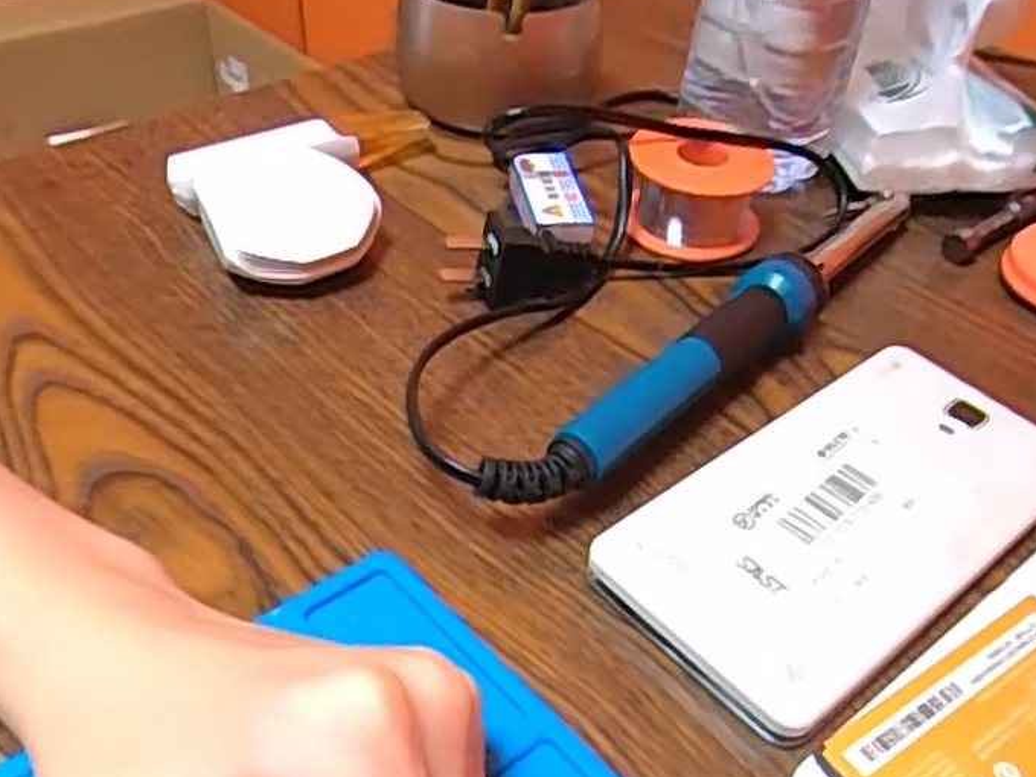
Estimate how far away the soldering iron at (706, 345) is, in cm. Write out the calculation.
Edges: (488, 501), (908, 201)
True size across the view ~ 16.2 cm
Size in the image = sqrt((908 - 488)**2 + (501 - 201)**2) = 516 px
Focal length ~ 990 px
Distance from the camera = focal length * true size / size in the image = 990 * 16.2 / 516 = 31.1 cm
